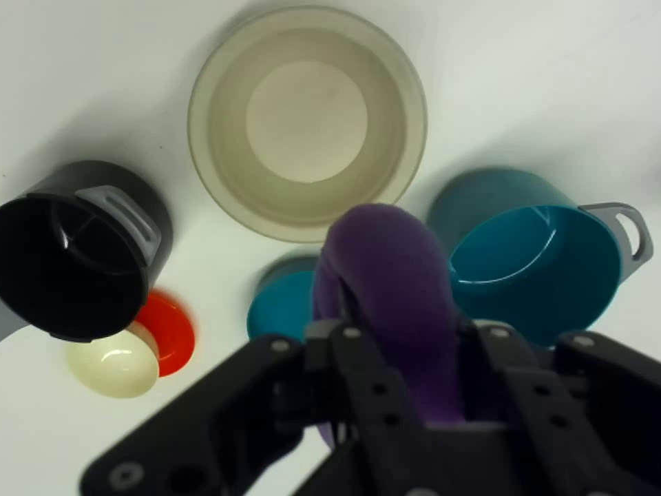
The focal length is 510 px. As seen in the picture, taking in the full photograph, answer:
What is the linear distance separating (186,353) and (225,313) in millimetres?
52

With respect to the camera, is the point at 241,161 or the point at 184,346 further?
the point at 184,346

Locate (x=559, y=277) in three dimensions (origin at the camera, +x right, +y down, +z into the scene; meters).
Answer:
(0.176, 0.023, 0.407)

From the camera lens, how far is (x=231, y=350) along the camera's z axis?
0.465 metres

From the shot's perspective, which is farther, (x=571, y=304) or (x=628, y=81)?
(x=571, y=304)

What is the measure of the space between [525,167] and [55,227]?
1.169 ft

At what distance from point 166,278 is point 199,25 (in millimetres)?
205

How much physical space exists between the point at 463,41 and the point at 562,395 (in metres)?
0.300

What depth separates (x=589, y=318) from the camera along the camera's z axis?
0.381 meters

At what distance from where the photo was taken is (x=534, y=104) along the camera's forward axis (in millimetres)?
369

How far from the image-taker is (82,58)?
338 mm

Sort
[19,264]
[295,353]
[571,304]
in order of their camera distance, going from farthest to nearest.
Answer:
[571,304] > [19,264] > [295,353]

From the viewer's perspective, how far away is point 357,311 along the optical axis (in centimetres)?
14.4

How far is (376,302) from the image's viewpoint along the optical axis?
0.475 ft

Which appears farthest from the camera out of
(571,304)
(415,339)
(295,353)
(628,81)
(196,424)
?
(571,304)

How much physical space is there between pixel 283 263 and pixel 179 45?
185 mm

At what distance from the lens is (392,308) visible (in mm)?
144

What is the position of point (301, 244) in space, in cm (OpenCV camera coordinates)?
(-2.5, -0.2, 41.5)

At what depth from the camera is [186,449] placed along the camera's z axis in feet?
0.285

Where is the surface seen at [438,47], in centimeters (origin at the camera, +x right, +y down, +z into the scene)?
(7.2, -13.5, 34.7)

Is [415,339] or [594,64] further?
[594,64]

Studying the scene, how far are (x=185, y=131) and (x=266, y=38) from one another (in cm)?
9.0

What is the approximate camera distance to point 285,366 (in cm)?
11.4
